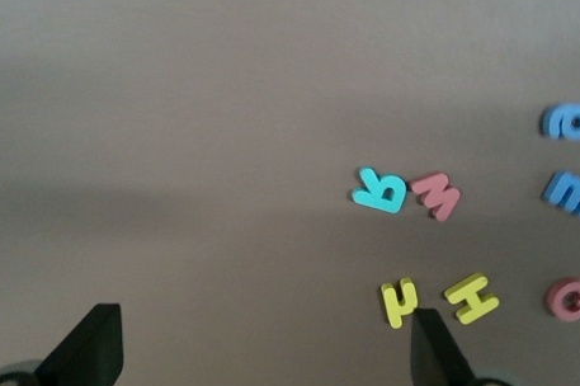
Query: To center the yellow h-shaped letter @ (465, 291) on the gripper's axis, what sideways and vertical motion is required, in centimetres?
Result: right 13 centimetres and down 6 centimetres
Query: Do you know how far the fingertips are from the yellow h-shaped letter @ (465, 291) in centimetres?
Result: about 24 centimetres
